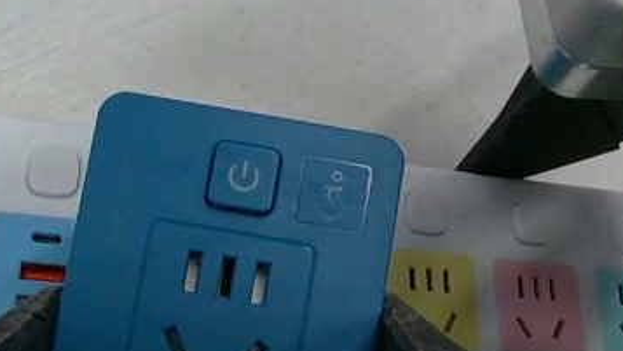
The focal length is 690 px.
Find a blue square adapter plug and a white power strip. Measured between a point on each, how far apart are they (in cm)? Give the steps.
Blue square adapter plug: at (220, 306), depth ≈ 12.6 cm
White power strip: at (609, 257), depth ≈ 25.2 cm
Difference in the image plane ≈ 13.9 cm
Depth difference = 25.2 - 12.6 = 12.6 cm
Straight-line distance = sqrt(difference in the image plane^2 + depth difference^2) = sqrt(13.9^2 + 12.6^2) = 18.8 cm
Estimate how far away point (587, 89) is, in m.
0.114
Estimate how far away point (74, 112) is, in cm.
24.9
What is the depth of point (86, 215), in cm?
12.9
